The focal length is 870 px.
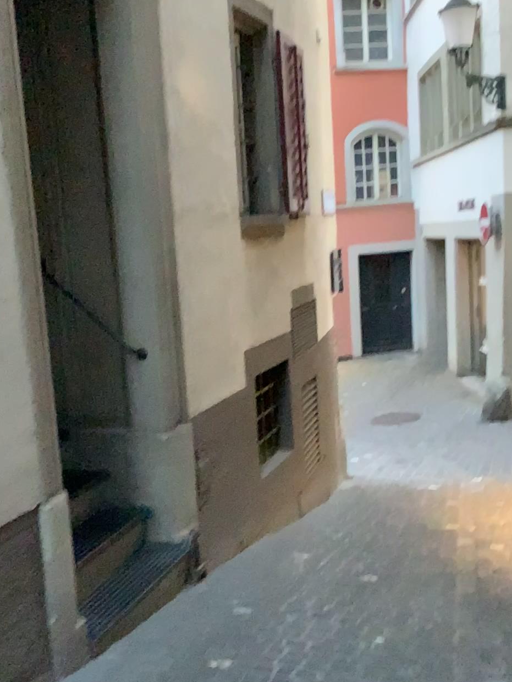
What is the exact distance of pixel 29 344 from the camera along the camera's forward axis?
10.6 feet

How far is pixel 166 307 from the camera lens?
14.6ft

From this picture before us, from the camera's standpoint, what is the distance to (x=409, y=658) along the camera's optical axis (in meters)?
3.66

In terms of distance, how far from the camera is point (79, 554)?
13.3 feet

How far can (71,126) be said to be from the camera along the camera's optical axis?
14.1 ft

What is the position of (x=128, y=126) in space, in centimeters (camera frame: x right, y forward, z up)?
(-63, 431, 106)

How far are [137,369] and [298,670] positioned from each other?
170 cm

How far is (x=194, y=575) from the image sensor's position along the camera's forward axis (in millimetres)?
4649

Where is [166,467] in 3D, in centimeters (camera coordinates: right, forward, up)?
(-46, 441, -65)

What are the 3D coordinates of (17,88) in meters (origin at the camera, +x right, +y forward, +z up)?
(-0.89, 3.24, 0.94)

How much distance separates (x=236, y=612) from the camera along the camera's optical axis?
4.13 meters

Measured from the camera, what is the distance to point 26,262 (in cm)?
319

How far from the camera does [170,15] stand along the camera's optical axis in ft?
14.9
